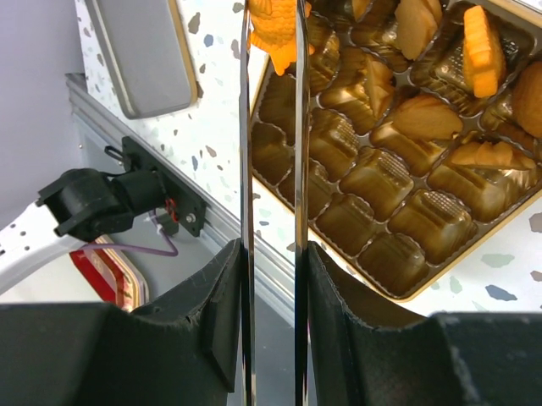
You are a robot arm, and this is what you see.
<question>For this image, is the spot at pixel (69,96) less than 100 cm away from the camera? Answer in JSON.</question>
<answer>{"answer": true}</answer>
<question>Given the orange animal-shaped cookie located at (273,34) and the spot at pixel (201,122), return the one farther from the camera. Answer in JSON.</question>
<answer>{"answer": "spot at pixel (201,122)"}</answer>
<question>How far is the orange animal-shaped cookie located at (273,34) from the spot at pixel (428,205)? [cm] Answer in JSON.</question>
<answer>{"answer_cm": 16.9}</answer>
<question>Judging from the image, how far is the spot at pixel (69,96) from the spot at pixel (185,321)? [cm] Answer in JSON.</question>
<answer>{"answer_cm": 71.5}</answer>
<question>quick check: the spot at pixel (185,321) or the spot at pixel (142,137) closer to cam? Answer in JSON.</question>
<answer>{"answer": "spot at pixel (185,321)"}</answer>
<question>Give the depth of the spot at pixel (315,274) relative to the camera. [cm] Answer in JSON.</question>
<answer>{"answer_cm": 10.5}</answer>
